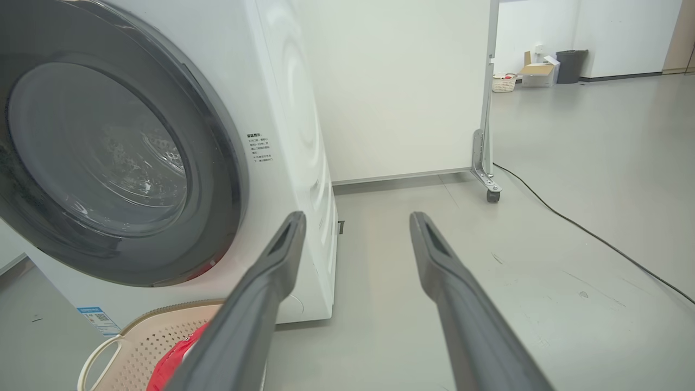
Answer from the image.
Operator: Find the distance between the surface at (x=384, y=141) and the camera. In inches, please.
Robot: 40.9 inches
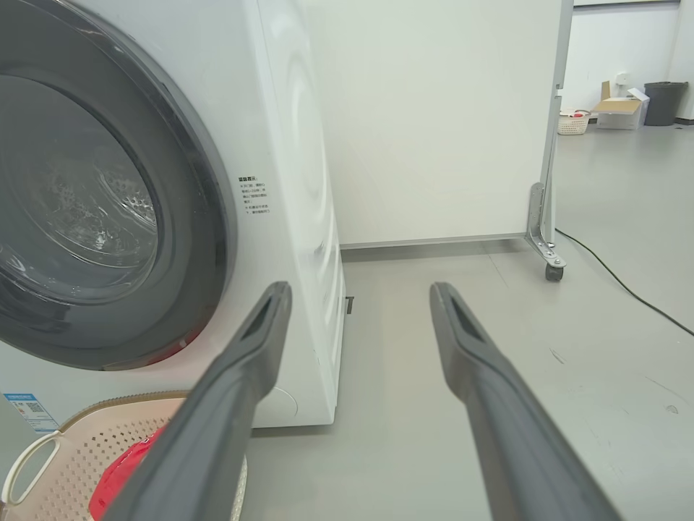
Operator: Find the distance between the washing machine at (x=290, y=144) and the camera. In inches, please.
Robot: 17.2 inches
